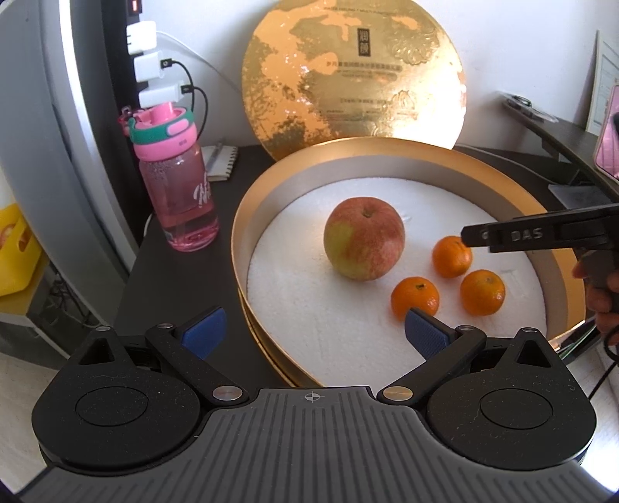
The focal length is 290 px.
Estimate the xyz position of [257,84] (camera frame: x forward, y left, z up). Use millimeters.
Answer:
(364, 85, 224)

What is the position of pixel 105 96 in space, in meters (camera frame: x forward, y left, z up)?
(0.297, 0.306, 0.211)

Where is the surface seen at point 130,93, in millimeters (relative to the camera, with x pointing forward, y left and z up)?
(326, 278, 222)

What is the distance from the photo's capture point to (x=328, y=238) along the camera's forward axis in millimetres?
268

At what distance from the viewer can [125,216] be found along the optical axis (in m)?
0.39

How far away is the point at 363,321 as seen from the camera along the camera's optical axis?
0.25m

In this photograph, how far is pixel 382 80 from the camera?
1.245 ft

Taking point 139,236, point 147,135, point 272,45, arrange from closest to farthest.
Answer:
1. point 147,135
2. point 272,45
3. point 139,236

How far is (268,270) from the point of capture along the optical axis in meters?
0.30

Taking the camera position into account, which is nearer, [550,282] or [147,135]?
[147,135]

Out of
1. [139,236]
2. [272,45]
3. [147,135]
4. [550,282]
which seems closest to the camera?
[147,135]

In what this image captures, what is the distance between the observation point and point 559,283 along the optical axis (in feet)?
0.78

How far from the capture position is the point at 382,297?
0.27 metres

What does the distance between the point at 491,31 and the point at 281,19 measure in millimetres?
428

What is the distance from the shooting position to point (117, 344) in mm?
73

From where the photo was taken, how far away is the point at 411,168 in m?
0.41

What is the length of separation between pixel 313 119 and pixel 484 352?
0.38 meters

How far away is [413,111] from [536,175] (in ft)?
1.27

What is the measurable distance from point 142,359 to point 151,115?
0.24 metres

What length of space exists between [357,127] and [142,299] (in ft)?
1.21

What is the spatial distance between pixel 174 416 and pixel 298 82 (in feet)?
1.37

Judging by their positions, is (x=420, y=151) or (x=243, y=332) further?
(x=420, y=151)

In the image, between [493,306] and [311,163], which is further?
[311,163]
